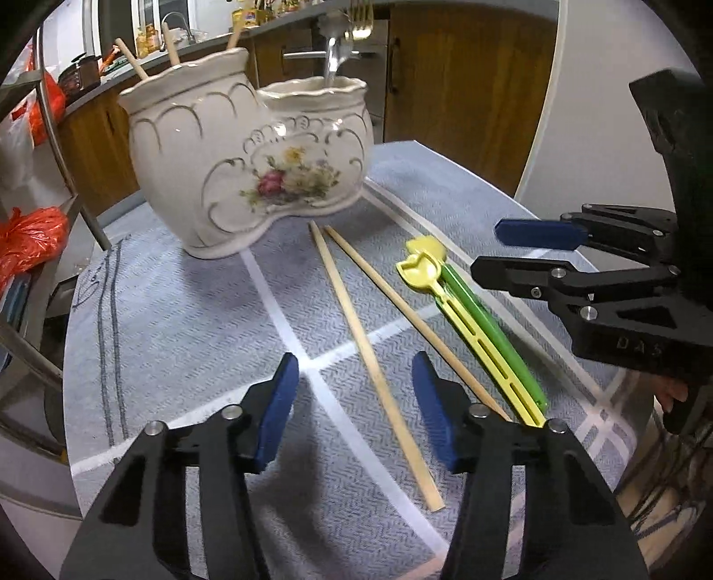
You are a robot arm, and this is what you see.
If you measured from the camera, would the spot at (436, 124) or the grey-blue herringbone cloth at (187, 321) be closer?
Answer: grey-blue herringbone cloth at (187, 321)
If you measured from the camera, would the spot at (357, 280) or the yellow plastic spoon at (468, 321) be closer?
Answer: yellow plastic spoon at (468, 321)
the depth at the green utensil at (495, 330), in meters? Leave out the unit.
Answer: 0.136
0.07m — is the spot at (143, 401) closer than that to the camera?
Answer: No.
Camera-to-white ceramic double-pot holder at (250, 165) range, in meters? Leave out the unit.
Answer: 0.139
Taking 0.09m as the threshold, is the spot at (206, 199) beyond it from the camera?
Answer: Yes.
